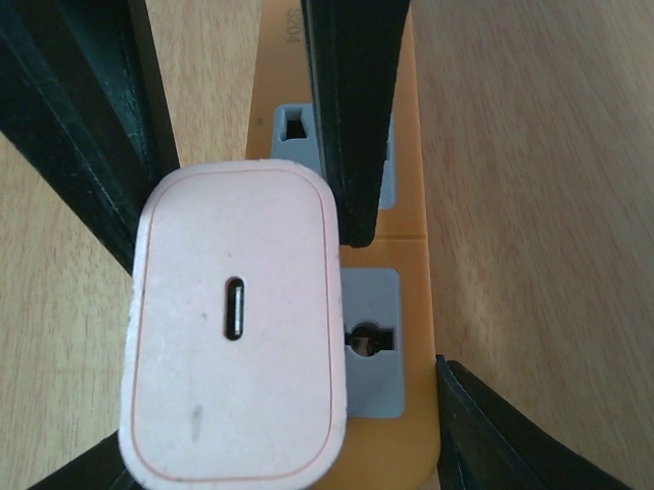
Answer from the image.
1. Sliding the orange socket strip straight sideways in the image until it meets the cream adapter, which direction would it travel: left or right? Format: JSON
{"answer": "left"}
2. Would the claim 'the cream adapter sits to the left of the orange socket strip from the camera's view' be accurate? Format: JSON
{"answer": "yes"}
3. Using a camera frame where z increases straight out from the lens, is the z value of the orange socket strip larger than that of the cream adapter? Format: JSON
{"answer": "yes"}
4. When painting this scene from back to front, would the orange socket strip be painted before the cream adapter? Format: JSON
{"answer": "yes"}
